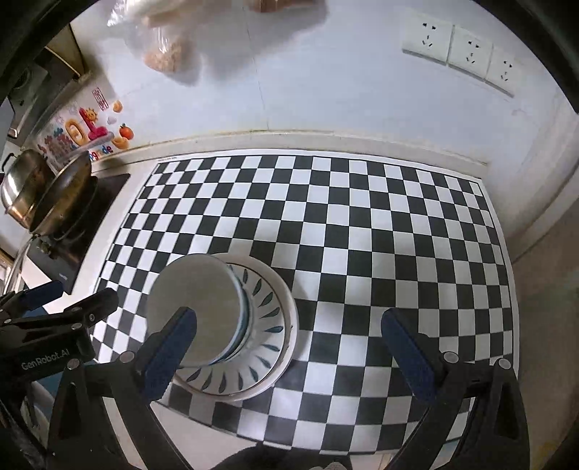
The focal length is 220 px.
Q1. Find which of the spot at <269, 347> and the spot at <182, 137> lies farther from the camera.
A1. The spot at <182, 137>

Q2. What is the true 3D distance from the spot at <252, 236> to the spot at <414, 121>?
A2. 386 millimeters

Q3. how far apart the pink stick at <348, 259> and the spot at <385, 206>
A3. Not in frame

